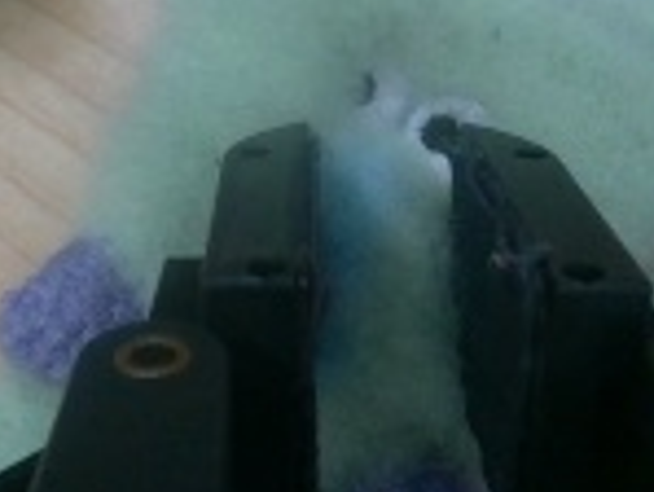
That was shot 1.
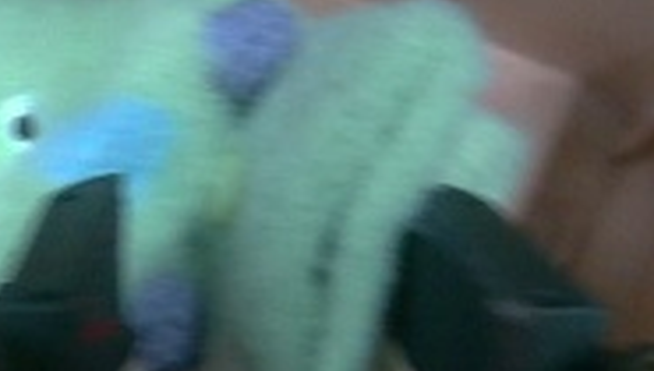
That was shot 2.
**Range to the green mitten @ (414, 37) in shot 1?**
Estimated at 9.4 cm.

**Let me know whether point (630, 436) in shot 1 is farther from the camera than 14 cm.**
nope

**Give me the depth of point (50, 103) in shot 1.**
That's 12.7 cm.

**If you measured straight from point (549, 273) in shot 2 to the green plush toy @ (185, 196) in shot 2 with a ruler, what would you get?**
About 5.5 cm apart.

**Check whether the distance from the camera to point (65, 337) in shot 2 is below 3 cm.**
nope

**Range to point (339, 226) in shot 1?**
Looks like 9.4 cm.

